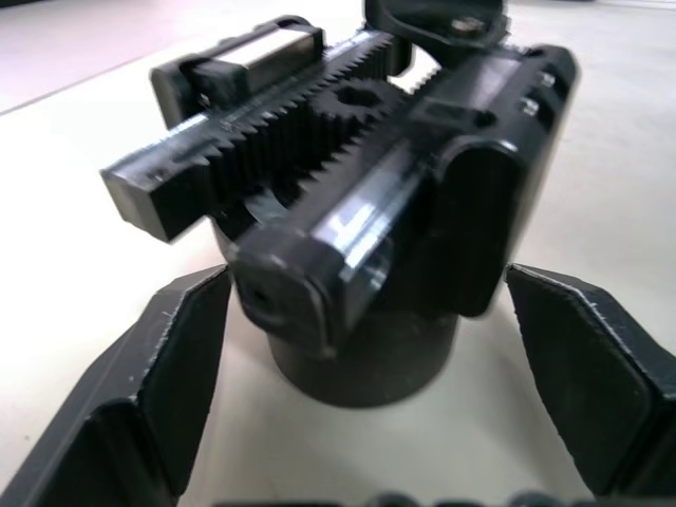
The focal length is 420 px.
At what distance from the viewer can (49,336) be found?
0.11 metres

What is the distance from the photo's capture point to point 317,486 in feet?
0.26

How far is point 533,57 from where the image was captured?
0.229ft

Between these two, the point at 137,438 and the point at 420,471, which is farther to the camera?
the point at 420,471

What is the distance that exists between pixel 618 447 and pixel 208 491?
0.233 feet

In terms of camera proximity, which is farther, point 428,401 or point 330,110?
point 428,401

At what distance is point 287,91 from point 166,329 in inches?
1.77

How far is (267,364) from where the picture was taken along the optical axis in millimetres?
101

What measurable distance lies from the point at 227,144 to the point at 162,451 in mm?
47

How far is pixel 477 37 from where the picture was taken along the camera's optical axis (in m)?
0.07

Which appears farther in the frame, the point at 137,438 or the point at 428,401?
the point at 428,401

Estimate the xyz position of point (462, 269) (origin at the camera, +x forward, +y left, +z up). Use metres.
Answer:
(0.061, -0.018, -0.003)

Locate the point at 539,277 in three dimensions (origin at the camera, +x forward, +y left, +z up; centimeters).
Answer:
(8.7, -4.2, -0.5)

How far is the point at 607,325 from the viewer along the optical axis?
2.61 inches

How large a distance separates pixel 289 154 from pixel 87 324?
7.9cm

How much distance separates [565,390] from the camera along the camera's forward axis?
0.08 meters

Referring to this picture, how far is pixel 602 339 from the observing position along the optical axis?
66 millimetres

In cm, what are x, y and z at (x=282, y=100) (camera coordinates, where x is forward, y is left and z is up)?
(7.0, 0.9, 2.5)

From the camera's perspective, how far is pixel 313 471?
8.3 cm

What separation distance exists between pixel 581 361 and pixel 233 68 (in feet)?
0.25
